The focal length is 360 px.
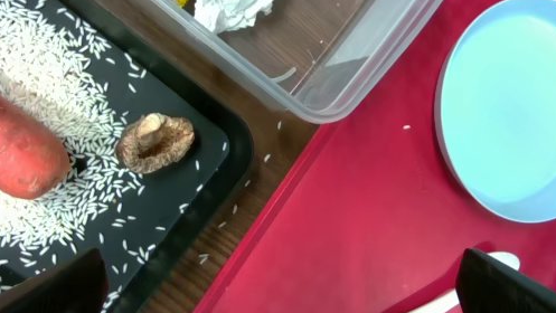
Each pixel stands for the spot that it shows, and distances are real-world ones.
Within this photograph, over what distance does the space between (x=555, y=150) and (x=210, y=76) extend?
0.31 metres

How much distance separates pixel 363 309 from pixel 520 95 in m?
0.23

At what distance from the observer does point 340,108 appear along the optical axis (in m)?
0.17

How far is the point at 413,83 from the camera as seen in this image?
0.28 meters

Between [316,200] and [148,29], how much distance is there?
0.17 meters

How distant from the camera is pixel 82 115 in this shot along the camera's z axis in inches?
9.05

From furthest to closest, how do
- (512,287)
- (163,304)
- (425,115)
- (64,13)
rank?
1. (425,115)
2. (163,304)
3. (64,13)
4. (512,287)

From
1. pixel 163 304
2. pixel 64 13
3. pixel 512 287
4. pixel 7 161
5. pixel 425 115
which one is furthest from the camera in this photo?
pixel 425 115

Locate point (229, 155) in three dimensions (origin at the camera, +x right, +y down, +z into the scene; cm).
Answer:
(-3.3, -0.1, 25.3)

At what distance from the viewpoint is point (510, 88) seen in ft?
1.00

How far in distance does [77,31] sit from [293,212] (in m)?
0.19

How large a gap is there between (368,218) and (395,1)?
0.16 metres

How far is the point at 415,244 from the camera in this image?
0.29 meters

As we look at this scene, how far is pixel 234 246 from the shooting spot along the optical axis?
26.1cm

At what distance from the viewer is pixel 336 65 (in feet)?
0.73

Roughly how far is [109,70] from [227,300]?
0.571 feet

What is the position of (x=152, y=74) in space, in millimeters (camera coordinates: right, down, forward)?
(-82, -54, 238)

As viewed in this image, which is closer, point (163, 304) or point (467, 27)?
point (163, 304)

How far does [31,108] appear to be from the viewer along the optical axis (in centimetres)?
22.3

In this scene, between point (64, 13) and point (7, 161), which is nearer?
point (7, 161)

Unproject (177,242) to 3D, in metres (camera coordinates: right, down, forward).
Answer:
(-0.067, 0.057, 0.246)

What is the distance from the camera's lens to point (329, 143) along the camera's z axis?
0.27 meters

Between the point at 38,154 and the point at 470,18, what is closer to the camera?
the point at 38,154
